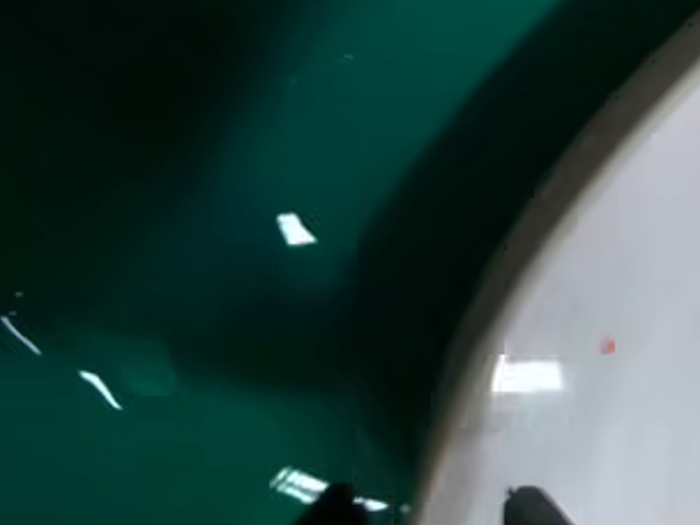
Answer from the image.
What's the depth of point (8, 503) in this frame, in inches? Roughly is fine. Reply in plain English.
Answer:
Point (8, 503) is at a depth of 4 inches.
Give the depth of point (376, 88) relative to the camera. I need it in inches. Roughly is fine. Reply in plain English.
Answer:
In camera coordinates, point (376, 88) has a depth of 3 inches.
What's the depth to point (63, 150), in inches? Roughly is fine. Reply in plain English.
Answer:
From the viewpoint of this photo, point (63, 150) is 3 inches away.
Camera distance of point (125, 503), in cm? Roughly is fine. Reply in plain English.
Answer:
From the viewpoint of this photo, point (125, 503) is 12 centimeters away.
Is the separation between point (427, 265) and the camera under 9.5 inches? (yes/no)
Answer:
Yes
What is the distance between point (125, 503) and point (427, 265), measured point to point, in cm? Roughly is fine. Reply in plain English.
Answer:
Taking depth into account, point (125, 503) and point (427, 265) are 6 centimeters apart.
